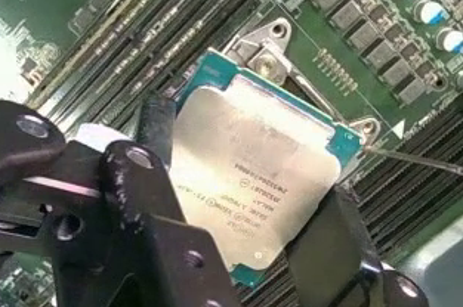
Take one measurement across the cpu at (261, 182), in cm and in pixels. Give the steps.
Real size ≈ 4.2 cm
Endpoints: (173, 122), (310, 215)
Size in pixels = √((310 - 173)² + (215 - 122)²) = 166 px
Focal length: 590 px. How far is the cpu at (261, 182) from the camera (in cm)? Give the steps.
Depth = focal length × real size / size in pixels = 590 × 4.2 / 166 = 14.9 cm
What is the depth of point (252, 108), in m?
0.138
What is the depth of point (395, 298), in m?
0.115
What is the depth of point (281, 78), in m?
0.234
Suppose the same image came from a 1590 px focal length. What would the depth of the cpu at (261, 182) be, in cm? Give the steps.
Depth = focal length × real size / size in pixels = 1590 × 4.2 / 166 = 40.2 cm
